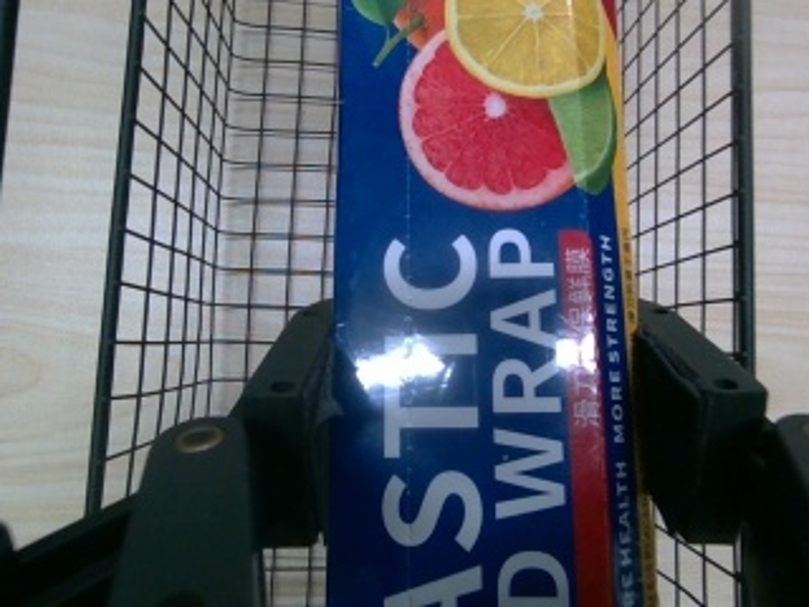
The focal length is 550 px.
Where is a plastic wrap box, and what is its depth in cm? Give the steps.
Position in the image: (479, 304)
Endpoints: (334, 303), (633, 303)
Size in the image = 633 − 334 = 299 px
Physical size ≈ 4.5 cm
Depth = focal length × physical size ÷ size in the image = 550 × 4.5 ÷ 299 = 8.3 cm
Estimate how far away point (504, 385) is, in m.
0.079
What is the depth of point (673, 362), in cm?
7.8
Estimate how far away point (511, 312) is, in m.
0.081
